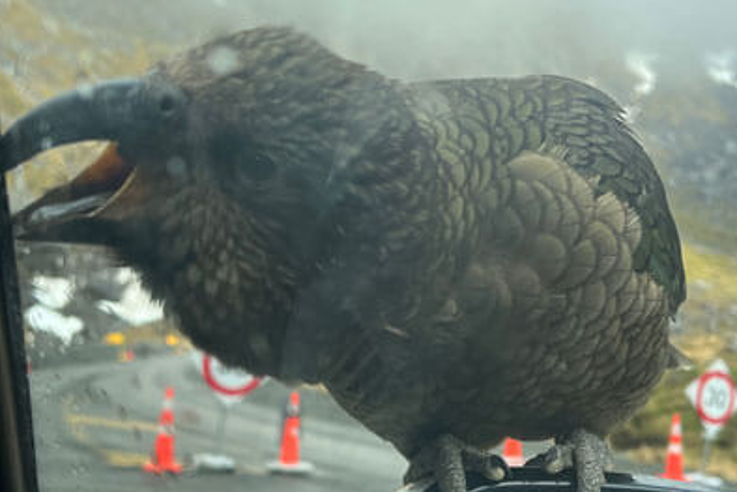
(1) Say the depth of the kea bird at pixel (x=384, y=240).
A: 103 centimeters
B: 64 centimeters
Solution: B
